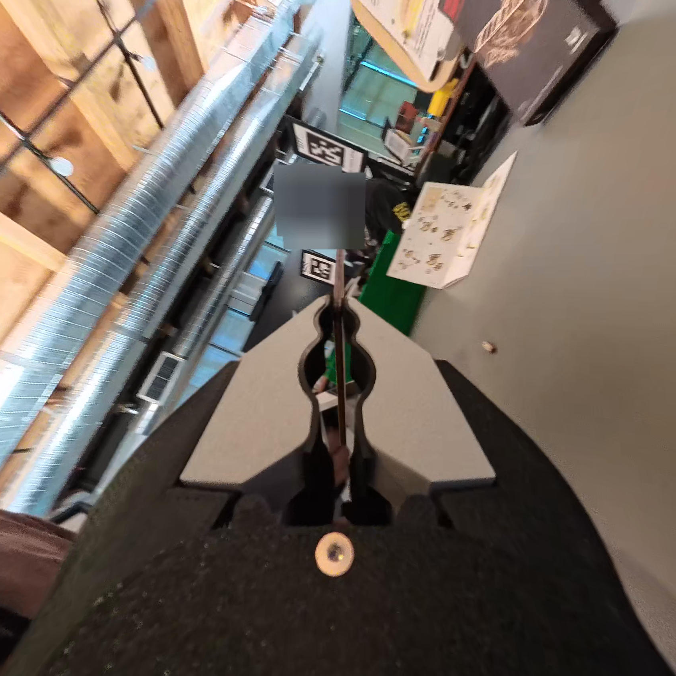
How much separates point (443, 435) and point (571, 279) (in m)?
0.164

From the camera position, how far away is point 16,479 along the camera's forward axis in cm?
295.7

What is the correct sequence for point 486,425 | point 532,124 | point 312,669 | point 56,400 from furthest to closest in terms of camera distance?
point 56,400 > point 532,124 > point 486,425 > point 312,669

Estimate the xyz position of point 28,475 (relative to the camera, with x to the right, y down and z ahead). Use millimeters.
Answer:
(-2788, 1233, 2952)

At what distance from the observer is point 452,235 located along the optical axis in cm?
47.1

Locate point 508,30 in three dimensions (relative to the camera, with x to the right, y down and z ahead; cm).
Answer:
(16.8, -30.3, 31.0)

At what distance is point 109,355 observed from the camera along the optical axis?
322.8 centimetres

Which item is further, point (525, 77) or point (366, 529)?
point (525, 77)

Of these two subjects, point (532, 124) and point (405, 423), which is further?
point (532, 124)

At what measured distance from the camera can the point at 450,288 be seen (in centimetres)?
41.8

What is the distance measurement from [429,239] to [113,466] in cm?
533.3

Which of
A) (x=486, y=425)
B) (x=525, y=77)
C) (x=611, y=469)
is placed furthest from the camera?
(x=525, y=77)

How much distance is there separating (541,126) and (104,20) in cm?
385.9

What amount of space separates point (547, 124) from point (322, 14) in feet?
19.981

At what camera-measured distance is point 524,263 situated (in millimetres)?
246

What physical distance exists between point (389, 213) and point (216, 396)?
1.454 metres

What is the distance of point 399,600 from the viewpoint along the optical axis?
0.149ft

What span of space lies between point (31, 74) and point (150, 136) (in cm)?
124.1

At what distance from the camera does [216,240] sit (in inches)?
195.17

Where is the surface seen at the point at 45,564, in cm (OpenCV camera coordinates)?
(-24.9, 19.2, 28.0)

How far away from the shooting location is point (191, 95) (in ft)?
10.659

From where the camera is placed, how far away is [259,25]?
12.013 feet

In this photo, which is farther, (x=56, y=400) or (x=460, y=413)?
(x=56, y=400)
